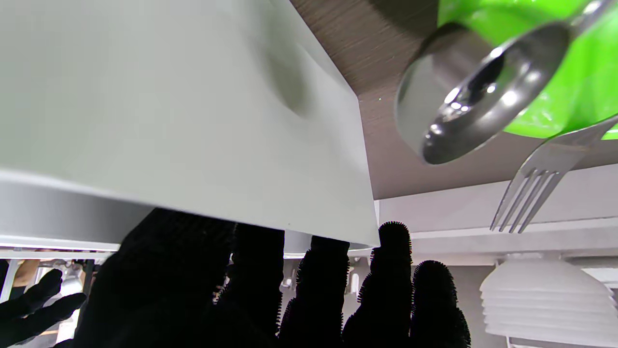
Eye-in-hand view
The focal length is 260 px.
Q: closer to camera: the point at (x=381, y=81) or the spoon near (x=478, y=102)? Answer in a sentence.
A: Of the point at (x=381, y=81) and the spoon near (x=478, y=102), the lower depth value goes to the spoon near (x=478, y=102).
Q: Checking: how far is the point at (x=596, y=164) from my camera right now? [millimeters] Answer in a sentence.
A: Relative to the camera, the point at (x=596, y=164) sits at a depth of 271mm.
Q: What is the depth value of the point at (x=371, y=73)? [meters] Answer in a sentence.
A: From the lens, the point at (x=371, y=73) is about 0.15m away.
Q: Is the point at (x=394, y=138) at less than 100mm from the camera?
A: no
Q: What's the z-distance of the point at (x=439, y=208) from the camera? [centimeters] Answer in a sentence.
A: The distance from the camera to the point at (x=439, y=208) is 37cm.
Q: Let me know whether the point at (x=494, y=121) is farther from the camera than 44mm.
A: yes
